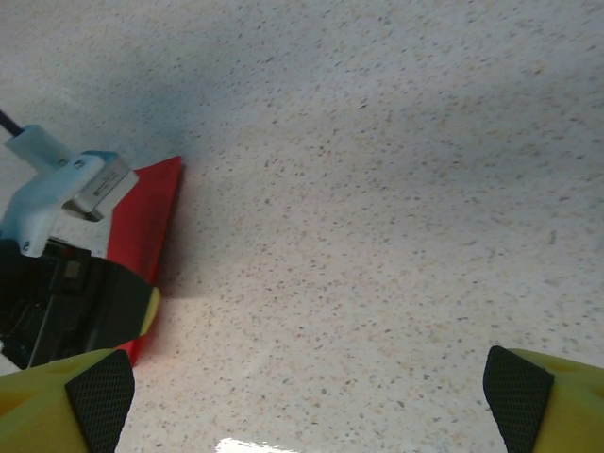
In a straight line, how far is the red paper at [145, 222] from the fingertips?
29.1 centimeters
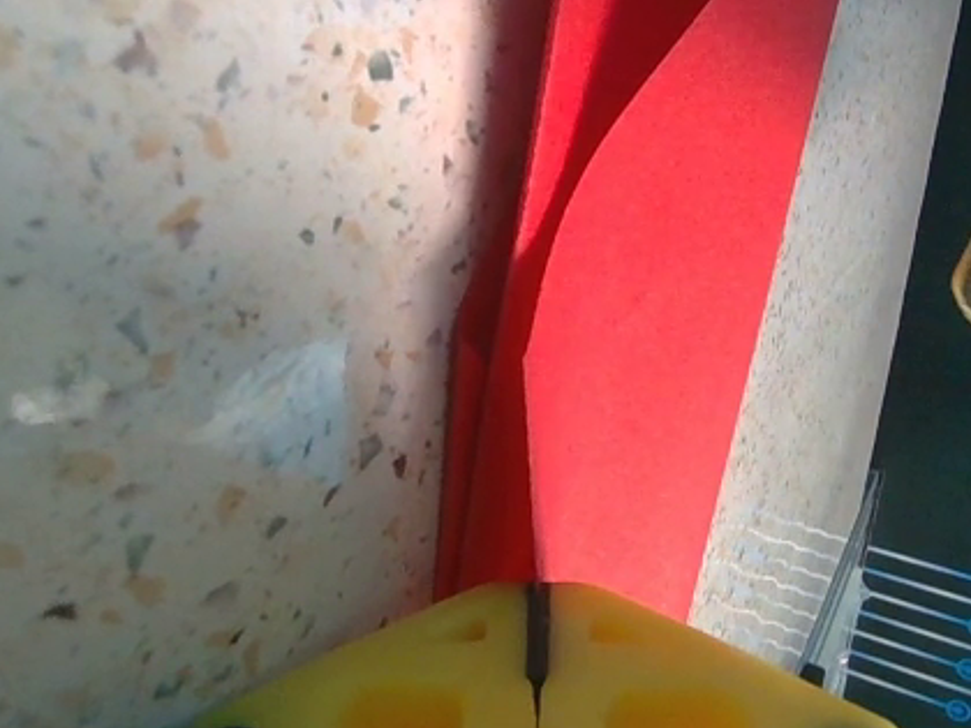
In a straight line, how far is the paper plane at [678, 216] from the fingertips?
5.5 centimeters
